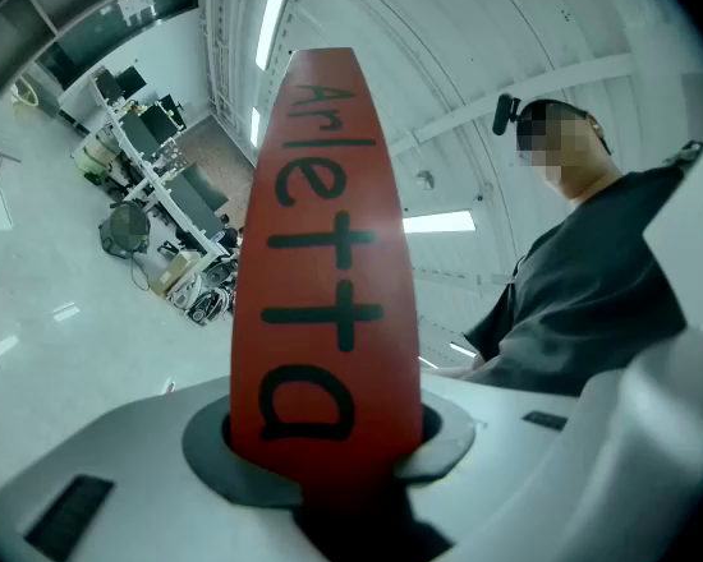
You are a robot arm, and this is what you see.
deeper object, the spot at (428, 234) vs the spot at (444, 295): spot at (444, 295)
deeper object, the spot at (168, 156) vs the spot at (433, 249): spot at (433, 249)
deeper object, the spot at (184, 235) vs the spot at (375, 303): spot at (184, 235)
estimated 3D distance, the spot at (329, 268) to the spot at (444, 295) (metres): 3.8
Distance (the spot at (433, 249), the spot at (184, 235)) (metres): 3.8
